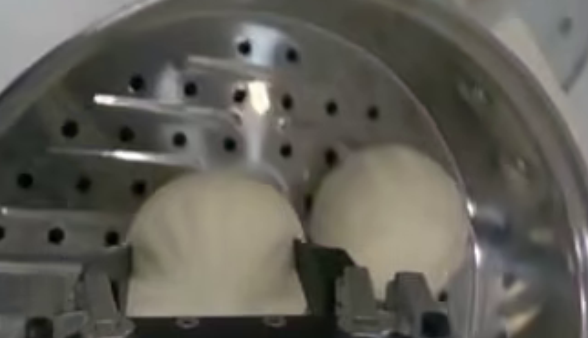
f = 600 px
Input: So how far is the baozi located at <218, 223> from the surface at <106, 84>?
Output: 8.0 cm
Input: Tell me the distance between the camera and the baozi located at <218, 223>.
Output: 22.8 cm
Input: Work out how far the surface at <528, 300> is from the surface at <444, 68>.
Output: 12.9 cm
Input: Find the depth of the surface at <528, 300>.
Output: 32.8 cm
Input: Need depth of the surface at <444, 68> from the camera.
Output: 27.9 cm
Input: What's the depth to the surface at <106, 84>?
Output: 25.0 cm
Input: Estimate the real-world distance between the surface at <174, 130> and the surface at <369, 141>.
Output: 10.1 cm
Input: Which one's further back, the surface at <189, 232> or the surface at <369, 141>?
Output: the surface at <369, 141>
